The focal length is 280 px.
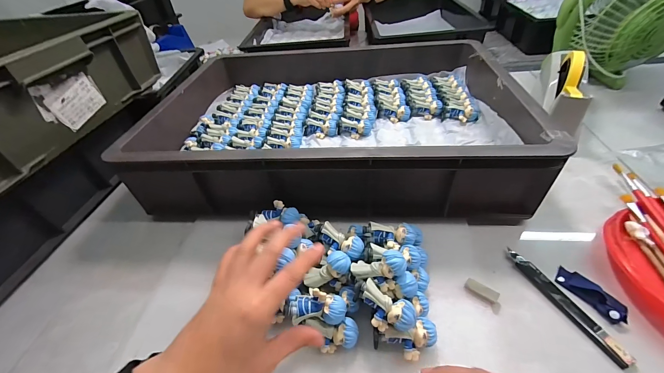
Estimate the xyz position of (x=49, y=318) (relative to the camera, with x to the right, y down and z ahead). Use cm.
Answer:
(-35.9, 16.7, 35.9)

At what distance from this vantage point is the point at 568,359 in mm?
277

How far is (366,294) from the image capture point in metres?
0.28

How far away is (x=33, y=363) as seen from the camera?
321mm

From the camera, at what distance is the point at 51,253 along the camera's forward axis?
1.379 feet

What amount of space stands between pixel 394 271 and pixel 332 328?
86mm

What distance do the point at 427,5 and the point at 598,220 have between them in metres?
1.01

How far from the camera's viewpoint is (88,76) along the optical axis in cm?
43.2

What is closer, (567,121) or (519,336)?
(519,336)

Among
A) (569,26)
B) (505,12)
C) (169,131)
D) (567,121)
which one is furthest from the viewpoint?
(505,12)

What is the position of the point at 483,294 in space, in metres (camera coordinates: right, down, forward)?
(0.171, 0.122, 0.319)

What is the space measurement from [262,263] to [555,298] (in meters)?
0.32

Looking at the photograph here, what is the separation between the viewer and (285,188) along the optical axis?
1.369ft

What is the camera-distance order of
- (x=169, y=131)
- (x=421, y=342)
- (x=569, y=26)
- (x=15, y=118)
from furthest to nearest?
(x=569, y=26) → (x=169, y=131) → (x=15, y=118) → (x=421, y=342)

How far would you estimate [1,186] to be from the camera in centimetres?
33.0

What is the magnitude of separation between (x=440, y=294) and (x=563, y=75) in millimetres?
466

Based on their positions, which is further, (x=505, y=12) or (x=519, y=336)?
(x=505, y=12)

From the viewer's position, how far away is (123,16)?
1.568ft

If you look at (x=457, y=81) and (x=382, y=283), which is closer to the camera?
(x=382, y=283)

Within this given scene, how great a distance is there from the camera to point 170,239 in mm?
421

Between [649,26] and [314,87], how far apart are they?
64.9 centimetres

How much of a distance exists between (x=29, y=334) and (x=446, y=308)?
503 millimetres

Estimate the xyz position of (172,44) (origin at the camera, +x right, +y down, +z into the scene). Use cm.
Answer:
(-51.5, -46.0, 91.4)
